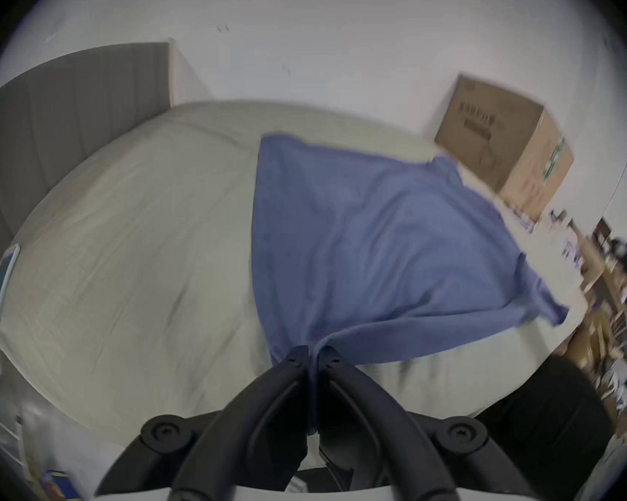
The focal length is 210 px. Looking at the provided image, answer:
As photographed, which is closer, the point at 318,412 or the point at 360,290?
the point at 318,412

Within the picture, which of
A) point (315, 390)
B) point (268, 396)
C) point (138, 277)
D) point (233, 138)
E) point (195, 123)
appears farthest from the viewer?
point (195, 123)

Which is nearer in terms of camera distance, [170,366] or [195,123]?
[170,366]

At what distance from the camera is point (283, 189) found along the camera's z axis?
28.5 cm

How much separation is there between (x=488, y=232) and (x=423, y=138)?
855 mm

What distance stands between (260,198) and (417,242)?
0.704ft

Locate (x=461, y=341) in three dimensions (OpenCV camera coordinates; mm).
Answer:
(158, 95, 173)

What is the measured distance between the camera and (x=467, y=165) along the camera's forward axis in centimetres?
81.3

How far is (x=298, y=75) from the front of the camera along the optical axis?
30.75 inches

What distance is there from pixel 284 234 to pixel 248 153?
223 millimetres

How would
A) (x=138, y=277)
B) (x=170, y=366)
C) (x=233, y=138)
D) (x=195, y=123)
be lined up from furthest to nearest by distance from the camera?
(x=195, y=123) > (x=233, y=138) > (x=138, y=277) > (x=170, y=366)

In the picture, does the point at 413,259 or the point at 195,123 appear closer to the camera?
the point at 413,259

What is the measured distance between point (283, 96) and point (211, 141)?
72.3 cm

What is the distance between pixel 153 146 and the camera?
13.47 inches

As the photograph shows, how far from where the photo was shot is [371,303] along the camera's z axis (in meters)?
0.18

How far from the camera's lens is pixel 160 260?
17.3 cm

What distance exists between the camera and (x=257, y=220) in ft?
0.77

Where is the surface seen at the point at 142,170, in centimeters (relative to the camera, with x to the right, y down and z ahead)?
(-30.2, -14.5, 27.3)

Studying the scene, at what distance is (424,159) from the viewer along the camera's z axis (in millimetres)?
600

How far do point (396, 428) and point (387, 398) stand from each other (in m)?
0.01

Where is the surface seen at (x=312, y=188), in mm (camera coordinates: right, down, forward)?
(-1, -91, 298)

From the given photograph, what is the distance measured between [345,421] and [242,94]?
119.2 cm

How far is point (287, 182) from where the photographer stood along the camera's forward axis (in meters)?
0.30
